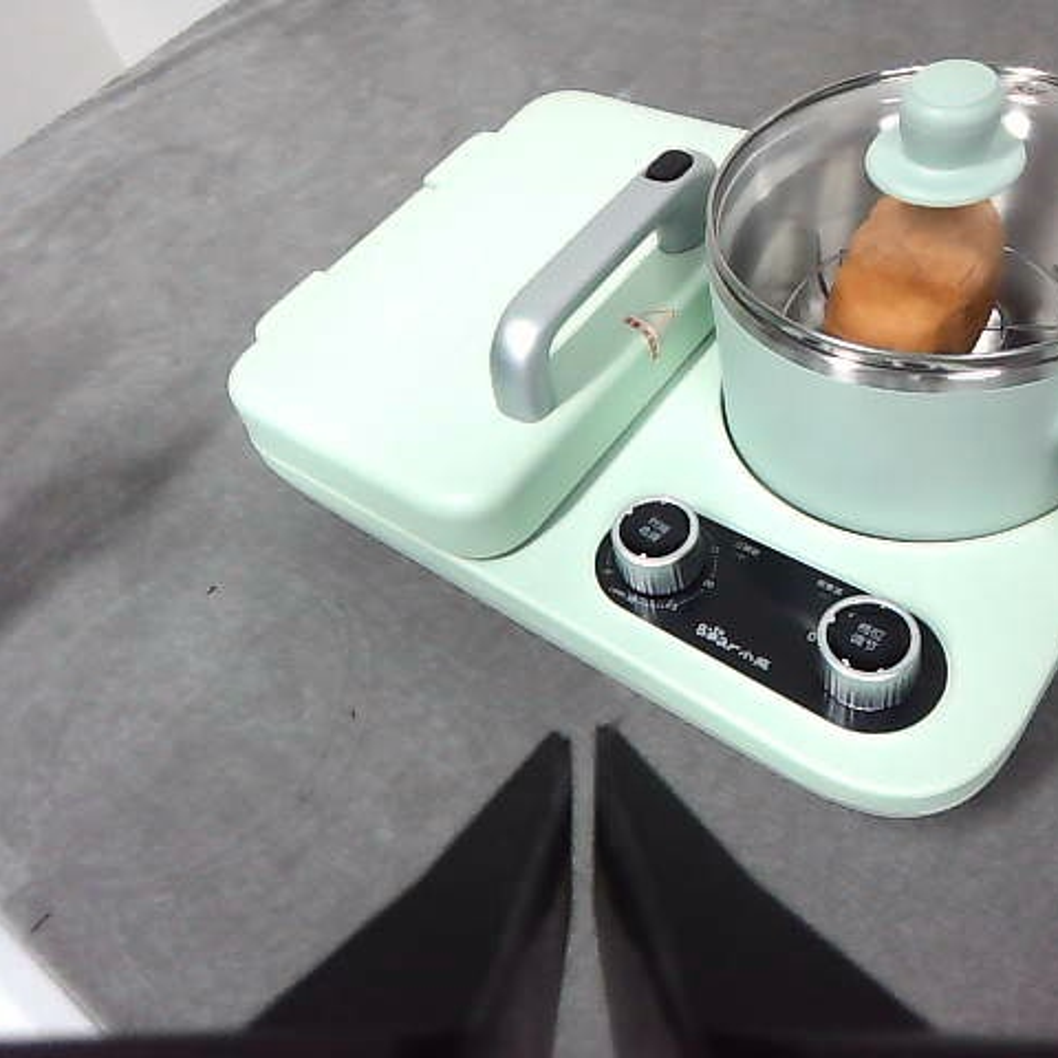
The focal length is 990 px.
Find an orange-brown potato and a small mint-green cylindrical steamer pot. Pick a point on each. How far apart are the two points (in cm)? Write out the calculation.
Orange-brown potato: at (920, 274), depth ≈ 33.4 cm
Small mint-green cylindrical steamer pot: at (904, 446), depth ≈ 32.5 cm
Gap in the image plane ≈ 5.9 cm
Depth gap = 33.4 - 32.5 = 0.9 cm
Total distance = √(gap in the image plane² + depth gap²) = √(5.9² + 0.9²) = 6.0 cm
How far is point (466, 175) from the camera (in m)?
0.51
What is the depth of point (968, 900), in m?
0.34
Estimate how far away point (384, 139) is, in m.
0.71
